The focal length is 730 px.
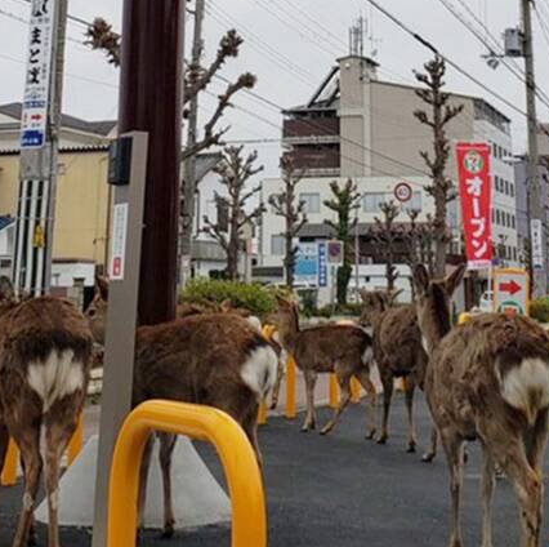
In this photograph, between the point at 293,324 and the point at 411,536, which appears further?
the point at 293,324

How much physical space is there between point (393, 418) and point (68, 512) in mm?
7001

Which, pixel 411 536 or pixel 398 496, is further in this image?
pixel 398 496

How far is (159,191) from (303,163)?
61195 millimetres

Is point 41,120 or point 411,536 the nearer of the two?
point 411,536

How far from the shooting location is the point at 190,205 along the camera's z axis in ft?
62.7

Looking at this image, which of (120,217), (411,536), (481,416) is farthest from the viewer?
(411,536)

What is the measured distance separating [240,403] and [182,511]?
116 centimetres

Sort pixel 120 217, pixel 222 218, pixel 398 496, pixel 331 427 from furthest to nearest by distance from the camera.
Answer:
1. pixel 222 218
2. pixel 331 427
3. pixel 398 496
4. pixel 120 217

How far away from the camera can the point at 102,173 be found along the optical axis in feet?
124

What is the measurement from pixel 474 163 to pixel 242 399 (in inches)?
515

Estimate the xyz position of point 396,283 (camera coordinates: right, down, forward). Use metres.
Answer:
(9.73, 0.77, 57.54)

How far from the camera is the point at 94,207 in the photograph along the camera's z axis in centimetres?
3862

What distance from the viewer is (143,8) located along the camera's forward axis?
16.5ft

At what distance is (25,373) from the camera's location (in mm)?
4216

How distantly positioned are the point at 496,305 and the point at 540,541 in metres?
8.93

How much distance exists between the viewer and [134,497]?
2700 millimetres

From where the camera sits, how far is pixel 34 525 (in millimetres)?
5042

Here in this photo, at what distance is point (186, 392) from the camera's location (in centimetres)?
481

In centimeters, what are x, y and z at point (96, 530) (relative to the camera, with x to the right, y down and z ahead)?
(-80, 116, 330)

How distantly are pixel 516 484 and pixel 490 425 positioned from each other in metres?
0.36

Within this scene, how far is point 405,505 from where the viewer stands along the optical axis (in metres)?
5.86

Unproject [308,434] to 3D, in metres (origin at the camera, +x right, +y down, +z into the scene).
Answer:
(0.46, 2.13, 9.61)
